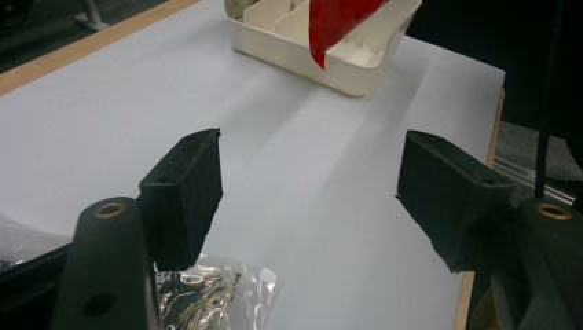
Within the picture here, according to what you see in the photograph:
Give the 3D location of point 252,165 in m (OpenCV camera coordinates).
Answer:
(-0.040, 0.000, 0.305)

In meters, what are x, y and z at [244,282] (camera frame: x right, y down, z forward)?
(-0.036, 0.090, 0.228)

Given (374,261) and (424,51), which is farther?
(424,51)

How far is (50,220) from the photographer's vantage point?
248mm

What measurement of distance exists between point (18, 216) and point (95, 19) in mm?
1786

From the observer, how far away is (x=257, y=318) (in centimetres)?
21.6

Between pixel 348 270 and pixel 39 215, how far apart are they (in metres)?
0.264

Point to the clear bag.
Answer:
(213, 292)

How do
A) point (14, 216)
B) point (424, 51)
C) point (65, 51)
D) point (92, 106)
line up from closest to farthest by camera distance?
point (14, 216) → point (92, 106) → point (65, 51) → point (424, 51)

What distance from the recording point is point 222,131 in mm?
332

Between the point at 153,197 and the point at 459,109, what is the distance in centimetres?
42.1

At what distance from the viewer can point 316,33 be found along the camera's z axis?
0.243 meters

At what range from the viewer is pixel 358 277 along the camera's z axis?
0.243m

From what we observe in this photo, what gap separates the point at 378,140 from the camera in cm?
34.5

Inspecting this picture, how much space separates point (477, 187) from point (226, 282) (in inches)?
7.62

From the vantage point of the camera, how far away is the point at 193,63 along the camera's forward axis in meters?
0.406

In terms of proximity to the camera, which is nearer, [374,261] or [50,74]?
[374,261]

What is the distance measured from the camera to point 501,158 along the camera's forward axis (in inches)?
50.89
